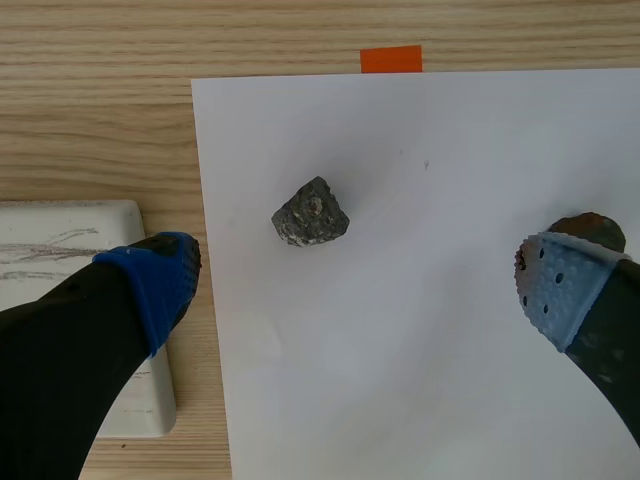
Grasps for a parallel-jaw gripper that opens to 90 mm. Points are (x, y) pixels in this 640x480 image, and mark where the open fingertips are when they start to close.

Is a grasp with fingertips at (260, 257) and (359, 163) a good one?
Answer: Yes

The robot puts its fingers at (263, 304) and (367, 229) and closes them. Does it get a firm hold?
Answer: No

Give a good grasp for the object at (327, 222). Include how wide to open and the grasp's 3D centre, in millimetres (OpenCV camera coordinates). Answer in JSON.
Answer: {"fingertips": [[247, 196], [376, 237]], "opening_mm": 49, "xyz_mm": [-4, -11, 142]}

